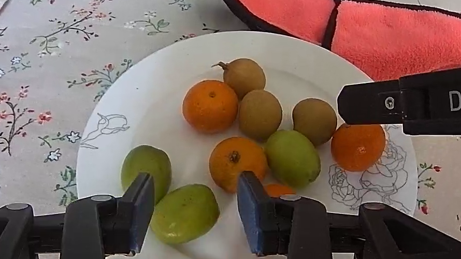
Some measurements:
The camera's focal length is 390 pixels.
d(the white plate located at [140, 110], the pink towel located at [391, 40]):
19.1 centimetres
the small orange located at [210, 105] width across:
3.3 centimetres
